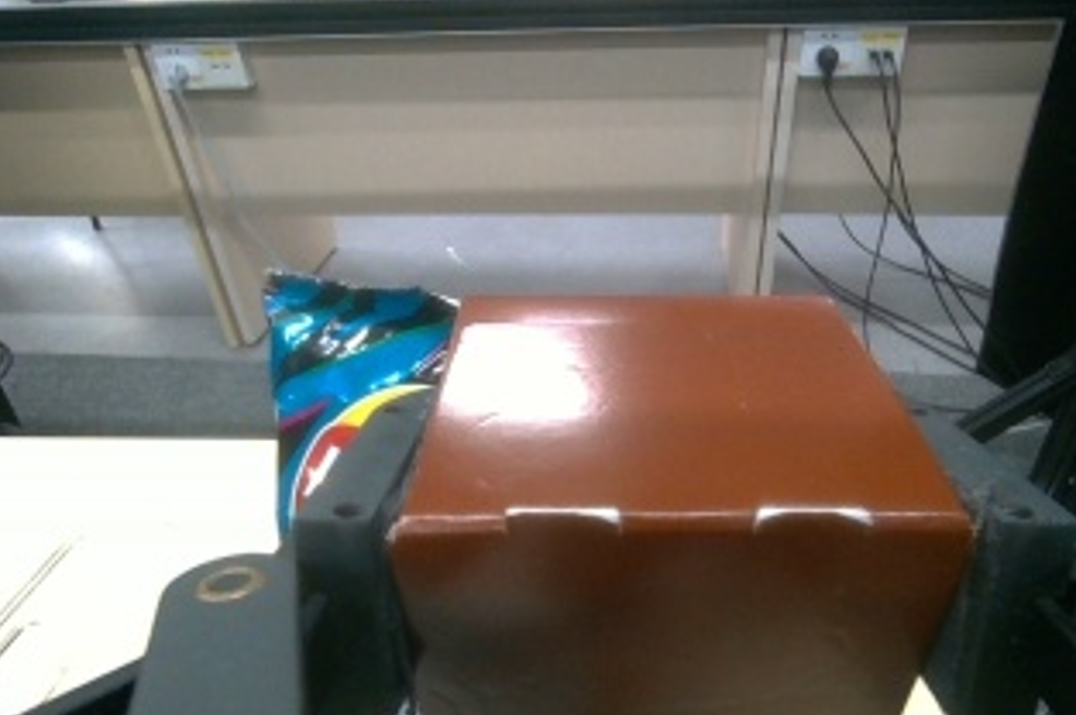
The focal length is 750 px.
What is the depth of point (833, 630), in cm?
7.6
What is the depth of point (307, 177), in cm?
149.2
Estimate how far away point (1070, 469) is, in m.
1.149
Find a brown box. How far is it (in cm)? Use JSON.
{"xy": [682, 537], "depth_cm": 6.9}
